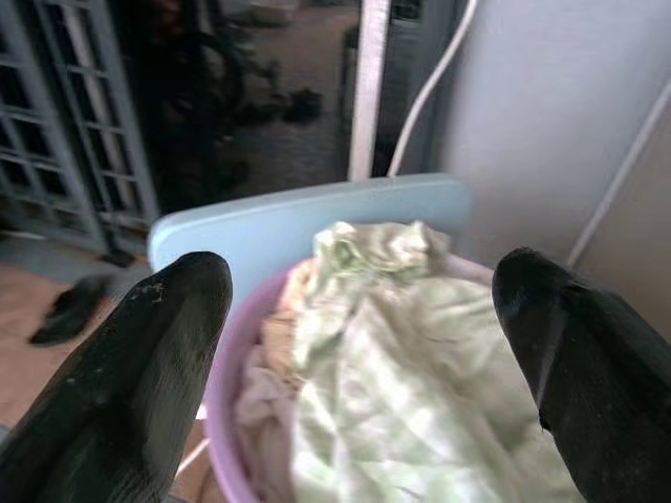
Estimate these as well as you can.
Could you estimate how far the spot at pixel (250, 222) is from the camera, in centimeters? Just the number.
40.6
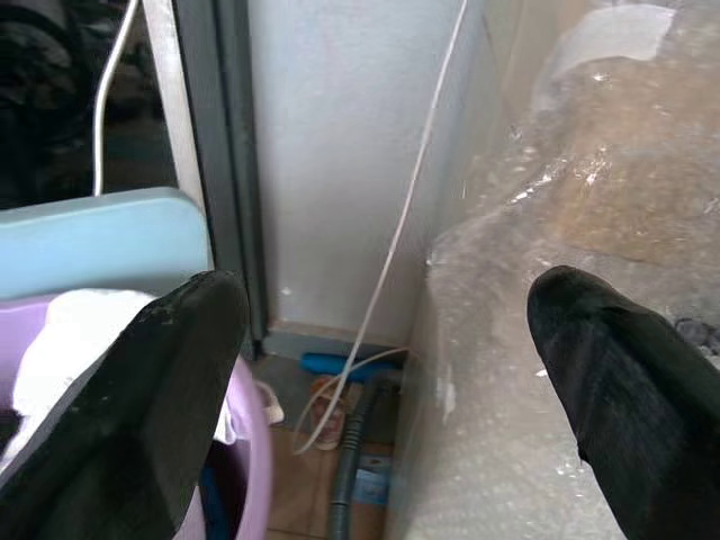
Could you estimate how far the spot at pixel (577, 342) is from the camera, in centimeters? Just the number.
8.2
